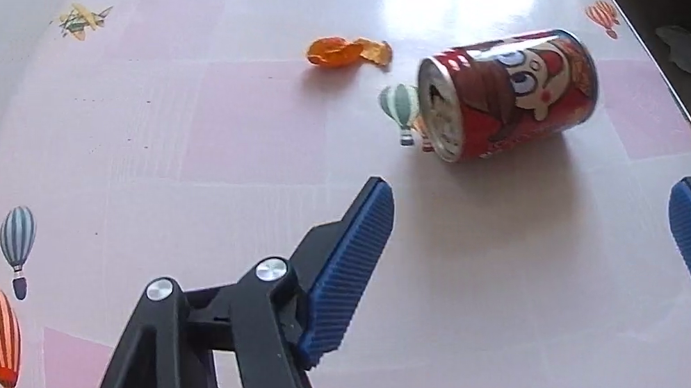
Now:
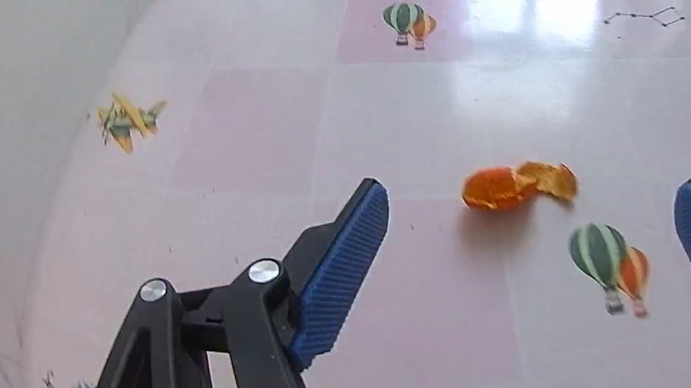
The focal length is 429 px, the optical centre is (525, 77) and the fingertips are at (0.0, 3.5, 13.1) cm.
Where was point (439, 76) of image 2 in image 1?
out of view
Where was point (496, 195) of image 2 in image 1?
[327, 51]
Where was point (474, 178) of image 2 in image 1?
[316, 42]
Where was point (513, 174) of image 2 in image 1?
[347, 46]
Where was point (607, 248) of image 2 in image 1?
[409, 101]
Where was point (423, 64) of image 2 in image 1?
out of view
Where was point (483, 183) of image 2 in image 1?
[321, 45]
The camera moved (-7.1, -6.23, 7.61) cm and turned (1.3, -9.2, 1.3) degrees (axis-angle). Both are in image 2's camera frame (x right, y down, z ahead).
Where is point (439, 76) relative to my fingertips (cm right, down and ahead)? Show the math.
Match in image 1: out of view, so can't triangulate
Depth by eye ≈ 26.8 cm
Right of the camera = (x - centre x) × depth / focal length = (439 - 525) × 26.8 / 429 = -5.4 cm
Down from the camera = (y - centre y) × depth / focal length = (76 - 77) × 26.8 / 429 = -0.1 cm
From the fingertips = (right, down, depth) - fingertips = (-5.4, -0.1, 26.8) - (0.0, 3.5, 13.1) = (-5.4, -3.6, 13.7) cm
Between the fingers? no
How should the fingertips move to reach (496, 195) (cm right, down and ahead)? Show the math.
Match in image 1: (327, 51)
Lens distortion: significant, but it mostly cancels in the depth
Corrected for the turn = (327, 51) rotated by (-1.3, 9.2, -1.3) degrees = (405, 65)
Disparity in y = 65 - 195 = -130 px
Pixels from centre = 65 - 77 = -12 px
Depth = (focal length × move down - pixels from centre × move ahead) / disparity = (429 × (-6.23) - (-12) × 7.61) / (-130) = (-2672.67 - (-91.32)) / (-130) = -2581.35 / (-130) = 19.9 cm
Right of the camera ≈ -1.4 cm
Down from the camera ≈ 5.6 cm
From the fingertips = (right, down, depth) - fingertips = (-1.4, 5.6, 19.9) - (0.0, 3.5, 13.1) = (-1.4, 2.1, 6.8) cm
Between the fingers? no
